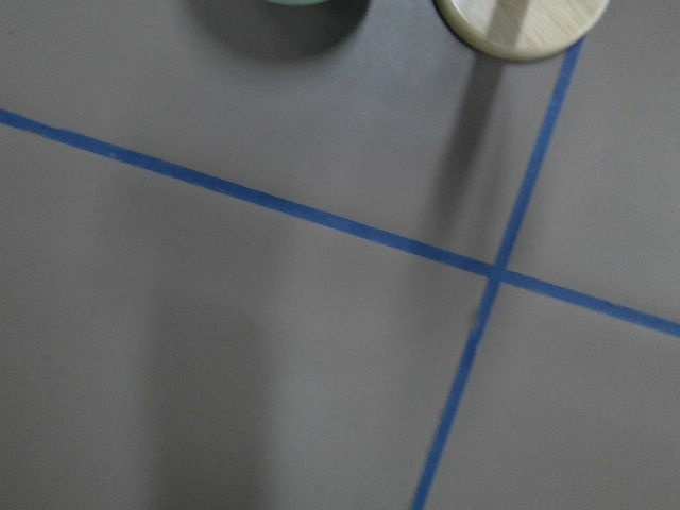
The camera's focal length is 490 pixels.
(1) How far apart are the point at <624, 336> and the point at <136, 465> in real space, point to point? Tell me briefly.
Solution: Looks like 36.7 cm.
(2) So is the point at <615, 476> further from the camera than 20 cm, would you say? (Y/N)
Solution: Y
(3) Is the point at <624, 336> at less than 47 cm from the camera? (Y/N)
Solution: Y
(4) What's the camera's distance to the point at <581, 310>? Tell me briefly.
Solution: The point at <581, 310> sits about 35.8 cm away.
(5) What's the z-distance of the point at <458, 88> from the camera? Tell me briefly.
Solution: 34.6 cm.
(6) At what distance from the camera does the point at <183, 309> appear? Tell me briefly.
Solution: 34.8 cm from the camera.
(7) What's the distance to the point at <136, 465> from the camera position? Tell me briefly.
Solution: 35.3 cm from the camera.
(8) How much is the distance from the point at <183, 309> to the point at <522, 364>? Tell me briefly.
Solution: Somewhere around 24.8 cm.
